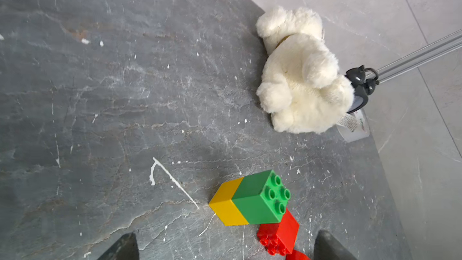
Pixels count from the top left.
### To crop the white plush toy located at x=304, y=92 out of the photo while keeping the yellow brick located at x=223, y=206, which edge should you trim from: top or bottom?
top

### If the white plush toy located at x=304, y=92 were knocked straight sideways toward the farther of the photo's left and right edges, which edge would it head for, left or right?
left

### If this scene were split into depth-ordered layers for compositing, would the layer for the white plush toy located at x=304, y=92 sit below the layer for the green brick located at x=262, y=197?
yes

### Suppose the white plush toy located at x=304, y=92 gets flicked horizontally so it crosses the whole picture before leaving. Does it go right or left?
left

